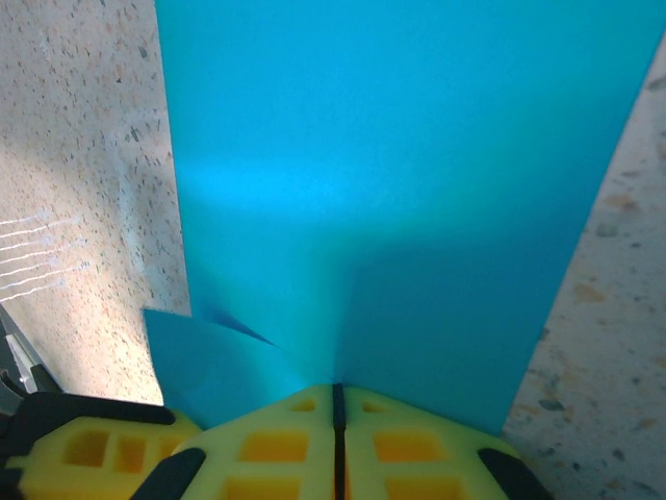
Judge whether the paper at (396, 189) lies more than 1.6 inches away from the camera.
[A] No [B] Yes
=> B
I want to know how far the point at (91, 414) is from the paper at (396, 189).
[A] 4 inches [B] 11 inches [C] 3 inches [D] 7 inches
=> A
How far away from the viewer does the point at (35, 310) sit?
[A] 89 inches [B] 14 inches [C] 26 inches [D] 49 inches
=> B
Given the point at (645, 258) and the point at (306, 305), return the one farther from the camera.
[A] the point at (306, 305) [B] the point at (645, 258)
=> A
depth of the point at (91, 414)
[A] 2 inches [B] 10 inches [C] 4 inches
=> C
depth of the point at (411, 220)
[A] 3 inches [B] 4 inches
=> A
